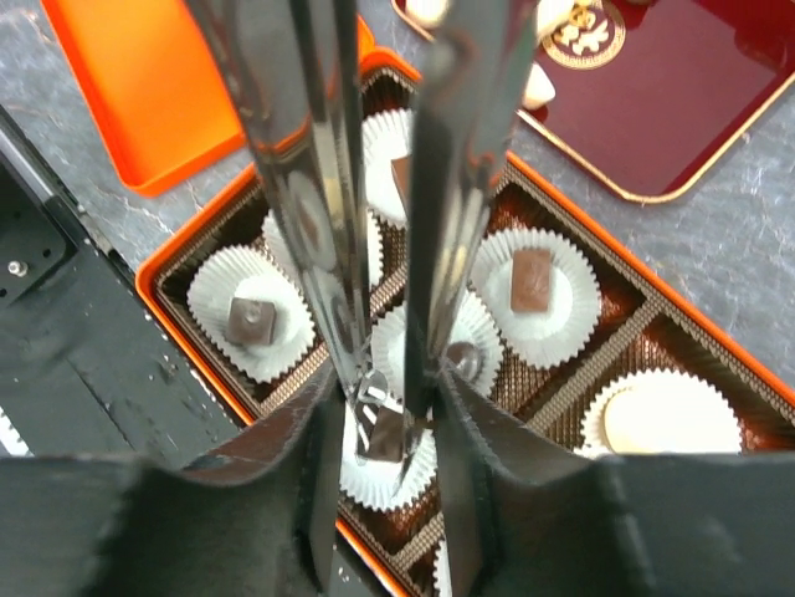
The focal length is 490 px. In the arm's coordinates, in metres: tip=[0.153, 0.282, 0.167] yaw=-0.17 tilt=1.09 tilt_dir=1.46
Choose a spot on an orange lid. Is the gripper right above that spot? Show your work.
Orange lid: at (139, 59)
Going straight down, the gripper lands at: (389, 367)
Offset right in the image ≈ -0.210 m
Offset up in the image ≈ 0.248 m
Image right, in the arm's axes = (cos(yaw), sin(yaw)) = (cos(-0.17), sin(-0.17)) = (0.986, -0.169)
Image up, in the arm's axes = (-sin(yaw), cos(yaw)) = (0.169, 0.986)
Move = offset right × image right + offset up × image up = -0.210 × (0.986, -0.169) + 0.248 × (0.169, 0.986) = (-0.165, 0.280) m
New position = tip + move = (0.153, 0.282) + (-0.165, 0.280) = (-0.012, 0.562) m
Distance to move = √((-0.165)² + 0.280²) = 0.325 m
Lined up (within 0.02 m)? 0.325 ≥ 0.02, so no
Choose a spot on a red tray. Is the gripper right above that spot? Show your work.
Red tray: at (647, 111)
Going straight down, the gripper lands at: (389, 367)
Offset right in the image ≈ 0.150 m
Offset up in the image ≈ 0.172 m
Image right, in the arm's axes = (cos(yaw), sin(yaw)) = (cos(-0.17), sin(-0.17)) = (0.986, -0.169)
Image up, in the arm's axes = (-sin(yaw), cos(yaw)) = (0.169, 0.986)
Move = offset right × image right + offset up × image up = 0.150 × (0.986, -0.169) + 0.172 × (0.169, 0.986) = (0.177, 0.144) m
New position = tip + move = (0.153, 0.282) + (0.177, 0.144) = (0.330, 0.426) m
Distance to move = √(0.177² + 0.144²) = 0.228 m
Lined up (within 0.02 m)? 0.228 ≥ 0.02, so no
